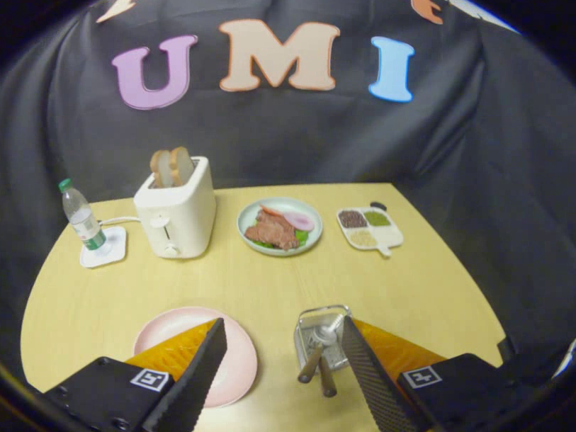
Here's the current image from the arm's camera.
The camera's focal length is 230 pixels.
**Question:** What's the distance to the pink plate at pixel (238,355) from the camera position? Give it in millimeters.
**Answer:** 287 mm

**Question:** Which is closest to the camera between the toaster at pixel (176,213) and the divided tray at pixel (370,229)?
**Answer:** the toaster

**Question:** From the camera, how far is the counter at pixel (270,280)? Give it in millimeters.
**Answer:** 436 mm

